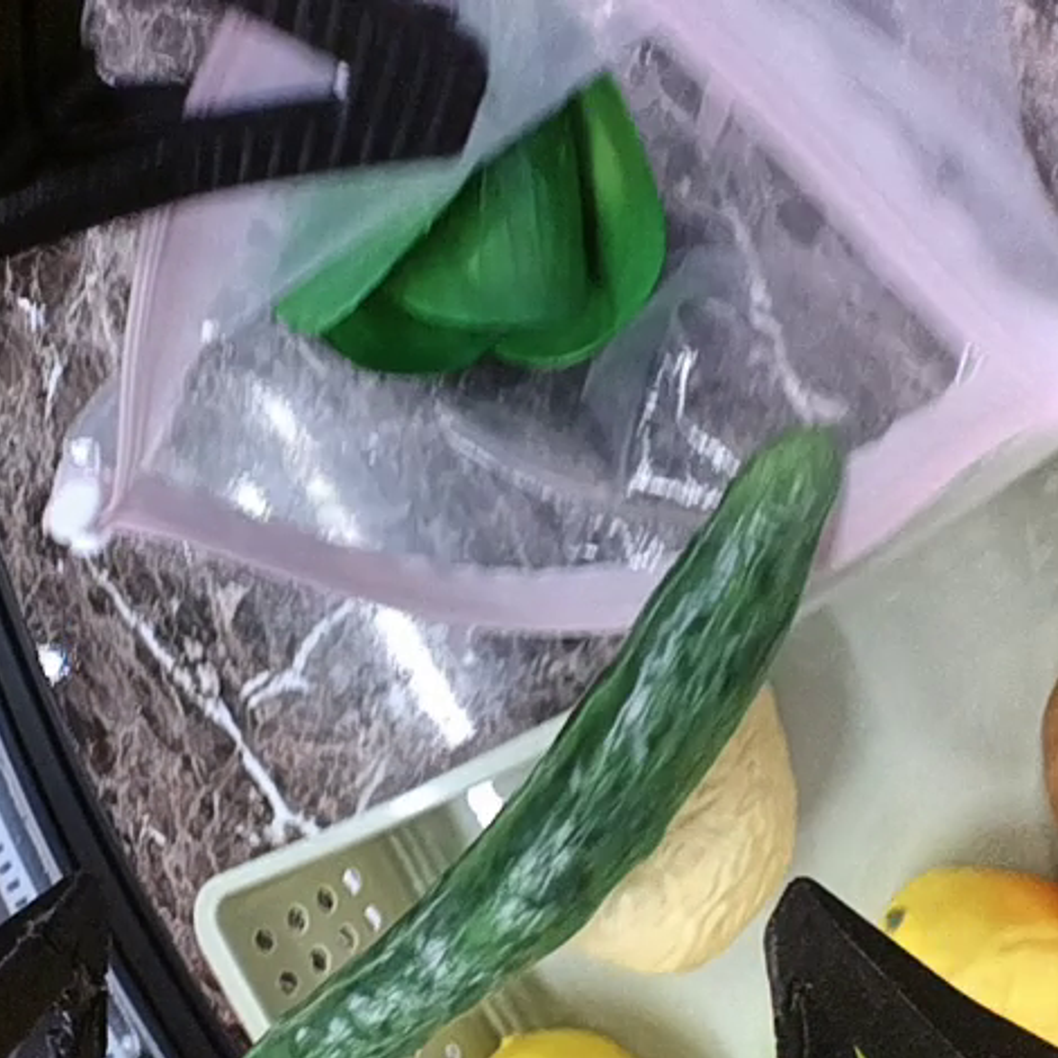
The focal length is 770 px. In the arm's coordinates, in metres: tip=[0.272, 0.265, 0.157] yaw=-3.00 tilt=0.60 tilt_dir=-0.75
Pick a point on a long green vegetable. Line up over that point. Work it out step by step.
Long green vegetable: pixel (651, 725)
Spot straight below the gripper: (526, 841)
Offset right in the image ≈ 0.021 m
Offset up in the image ≈ 0.022 m
Image right, in the arm's axes = (cos(yaw), sin(yaw)) = (cos(-3.00), sin(-3.00)) = (-0.990, -0.141)
Image up, in the arm's axes = (-sin(yaw), cos(yaw)) = (0.141, -0.990)
Move = offset right × image right + offset up × image up = 0.021 × (-0.990, -0.141) + 0.022 × (0.141, -0.990) = (-0.018, -0.025) m
Goal = tip + move = (0.272, 0.265) + (-0.018, -0.025) = (0.254, 0.240) m
Distance to move = √((-0.018)² + (-0.025)²) = 0.031 m
Lined up before the move (within 0.02 m)? 0.031 ≥ 0.02, so no
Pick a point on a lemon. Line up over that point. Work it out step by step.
Lemon: pixel (552, 1052)
Spot straight below the gripper: (526, 841)
Offset right in the image ≈ -0.012 m (measured in the arm's xy plane; from this camera angle, the point appears right of the landing spot)
Offset up in the image ≈ -0.103 m
Image right, in the arm's axes = (cos(yaw), sin(yaw)) = (cos(-3.00), sin(-3.00)) = (-0.990, -0.141)
Image up, in the arm's axes = (-sin(yaw), cos(yaw)) = (0.141, -0.990)
Move = offset right × image right + offset up × image up = -0.012 × (-0.990, -0.141) + (-0.103) × (0.141, -0.990) = (-0.003, 0.104) m
Goal = tip + move = (0.272, 0.265) + (-0.003, 0.104) = (0.269, 0.369) m
Distance to move = √((-0.003)² + 0.104²) = 0.104 m
Lined up before the move (within 0.02 m)? 0.104 ≥ 0.02, so no
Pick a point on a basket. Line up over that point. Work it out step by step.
Basket: pixel (917, 674)
Spot straight below the gripper: (526, 841)
Offset right in the image ≈ 0.087 m
Offset up in the image ≈ 0.015 m
Image right, in the arm's axes = (cos(yaw), sin(yaw)) = (cos(-3.00), sin(-3.00)) = (-0.990, -0.141)
Image up, in the arm's axes = (-sin(yaw), cos(yaw)) = (0.141, -0.990)
Move = offset right × image right + offset up × image up = 0.087 × (-0.990, -0.141) + 0.015 × (0.141, -0.990) = (-0.084, -0.027) m
Goal = tip + move = (0.272, 0.265) + (-0.084, -0.027) = (0.188, 0.238) m
Distance to move = √((-0.084)² + (-0.027)²) = 0.088 m
Lined up before the move (within 0.02 m)? 0.088 ≥ 0.02, so no
